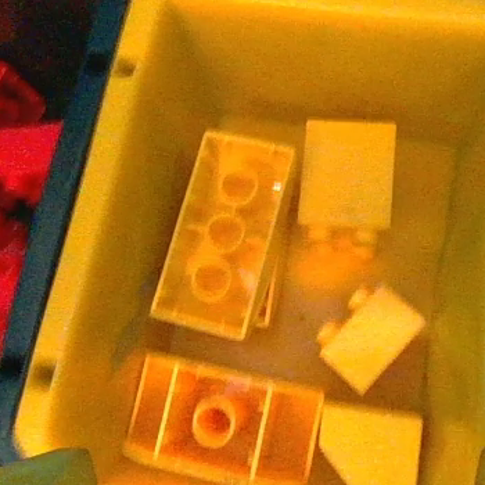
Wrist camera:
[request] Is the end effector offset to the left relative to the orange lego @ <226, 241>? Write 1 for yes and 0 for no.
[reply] 0
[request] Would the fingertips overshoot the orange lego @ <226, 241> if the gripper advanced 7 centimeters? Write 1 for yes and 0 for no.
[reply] 0
